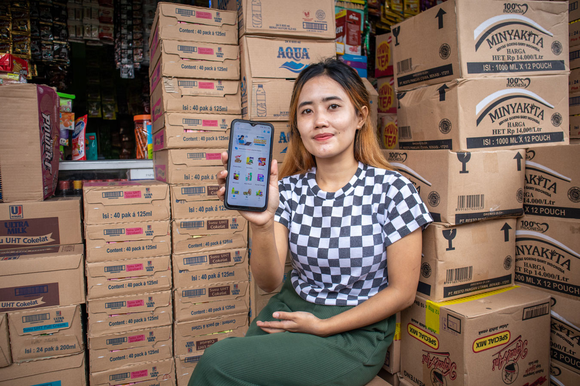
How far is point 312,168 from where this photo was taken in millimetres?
1319

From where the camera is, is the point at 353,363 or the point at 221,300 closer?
the point at 353,363

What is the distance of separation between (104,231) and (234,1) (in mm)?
1242

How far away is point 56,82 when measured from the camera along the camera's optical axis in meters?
2.34

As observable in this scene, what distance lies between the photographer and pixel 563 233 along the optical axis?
3.72 feet

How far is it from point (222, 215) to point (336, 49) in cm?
130

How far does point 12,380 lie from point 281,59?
178 cm

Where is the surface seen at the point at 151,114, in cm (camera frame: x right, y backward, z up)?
(-80, -208, 45)

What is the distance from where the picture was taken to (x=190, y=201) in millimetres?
1714

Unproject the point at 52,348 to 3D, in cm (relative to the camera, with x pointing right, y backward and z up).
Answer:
(-101, -153, -66)

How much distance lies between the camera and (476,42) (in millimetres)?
1143

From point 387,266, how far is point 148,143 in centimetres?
160

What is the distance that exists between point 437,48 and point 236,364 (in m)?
1.14

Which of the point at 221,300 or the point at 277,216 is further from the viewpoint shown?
the point at 221,300

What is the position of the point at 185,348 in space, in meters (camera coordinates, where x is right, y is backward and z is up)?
(-0.50, -1.74, -0.75)

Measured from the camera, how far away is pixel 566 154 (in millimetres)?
1121

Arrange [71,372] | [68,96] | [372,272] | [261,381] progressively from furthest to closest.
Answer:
[68,96]
[71,372]
[372,272]
[261,381]

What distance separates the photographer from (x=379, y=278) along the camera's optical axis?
1.09 metres

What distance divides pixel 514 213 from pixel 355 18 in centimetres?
177

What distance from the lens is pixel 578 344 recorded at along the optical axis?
1089 mm

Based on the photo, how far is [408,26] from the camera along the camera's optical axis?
132 cm

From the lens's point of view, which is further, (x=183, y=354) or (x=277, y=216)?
(x=183, y=354)

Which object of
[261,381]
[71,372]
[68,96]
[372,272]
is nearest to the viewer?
[261,381]
